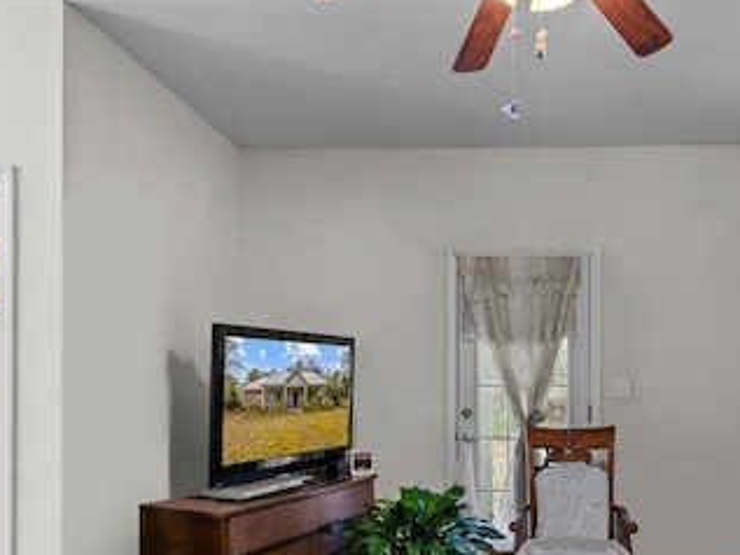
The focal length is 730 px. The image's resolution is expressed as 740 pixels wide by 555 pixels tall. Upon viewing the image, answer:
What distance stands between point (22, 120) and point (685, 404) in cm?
354

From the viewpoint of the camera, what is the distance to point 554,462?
3.69 meters

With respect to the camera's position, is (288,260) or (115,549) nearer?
(115,549)

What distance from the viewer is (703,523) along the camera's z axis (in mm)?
3935

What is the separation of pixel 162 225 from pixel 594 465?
97.6 inches

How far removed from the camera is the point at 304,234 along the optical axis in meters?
4.65

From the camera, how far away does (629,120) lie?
385 cm

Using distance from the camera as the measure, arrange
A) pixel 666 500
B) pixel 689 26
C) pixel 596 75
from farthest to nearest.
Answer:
pixel 666 500 > pixel 596 75 > pixel 689 26

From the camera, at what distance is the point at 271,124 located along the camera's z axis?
428 centimetres

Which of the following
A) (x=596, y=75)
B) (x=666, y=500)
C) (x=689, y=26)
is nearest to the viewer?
(x=689, y=26)

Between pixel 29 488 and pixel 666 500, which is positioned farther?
pixel 666 500

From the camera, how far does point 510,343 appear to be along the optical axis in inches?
171

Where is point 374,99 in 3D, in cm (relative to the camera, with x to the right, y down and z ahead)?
(5, -88, 380)

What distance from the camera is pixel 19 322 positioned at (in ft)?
9.75

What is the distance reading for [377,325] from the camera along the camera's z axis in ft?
14.8

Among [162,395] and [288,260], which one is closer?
[162,395]

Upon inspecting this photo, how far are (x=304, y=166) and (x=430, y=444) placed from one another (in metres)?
1.87

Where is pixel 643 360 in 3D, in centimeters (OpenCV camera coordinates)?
(163, 49, 413)

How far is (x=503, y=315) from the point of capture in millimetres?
4368

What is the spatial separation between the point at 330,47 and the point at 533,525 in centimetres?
249

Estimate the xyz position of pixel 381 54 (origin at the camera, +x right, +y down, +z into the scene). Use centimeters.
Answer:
(8, -94, 329)

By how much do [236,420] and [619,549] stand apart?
193cm

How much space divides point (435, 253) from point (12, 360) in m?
2.35
